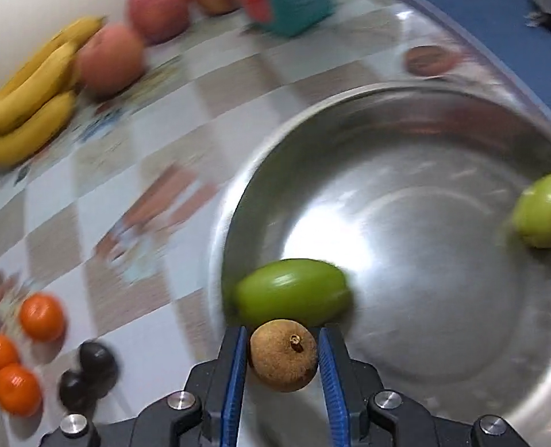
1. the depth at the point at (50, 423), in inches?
7.4 in
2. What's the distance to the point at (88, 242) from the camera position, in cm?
24.4 cm
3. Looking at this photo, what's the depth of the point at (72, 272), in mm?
236 mm
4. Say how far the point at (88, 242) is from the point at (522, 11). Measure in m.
0.480 m
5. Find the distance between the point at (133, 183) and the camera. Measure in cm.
25.6 cm
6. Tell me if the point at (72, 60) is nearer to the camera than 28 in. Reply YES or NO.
YES
